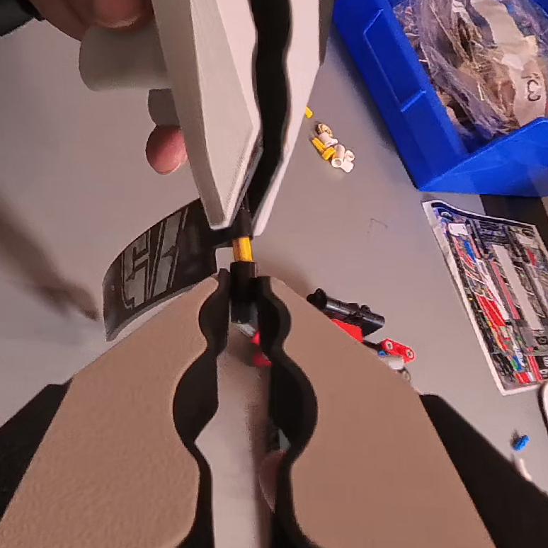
Checking the surface at column 124, row 79 against the surface at column 119, row 471, the farther from the camera turns out to be the surface at column 124, row 79.
The surface at column 163, row 488 appears at a camera distance of 7 cm.
Of the surface at column 260, row 163 and the surface at column 302, row 180, the more distant from the viewpoint is the surface at column 302, row 180.
The estimated distance from the surface at column 364, row 105 to the surface at column 119, row 471 is 45 cm.
The real-world distance between the surface at column 260, row 163 and the surface at column 302, row 180 is approximately 22 cm.
Relative to the surface at column 231, row 363, the surface at column 364, row 105 is further back by 22 cm.
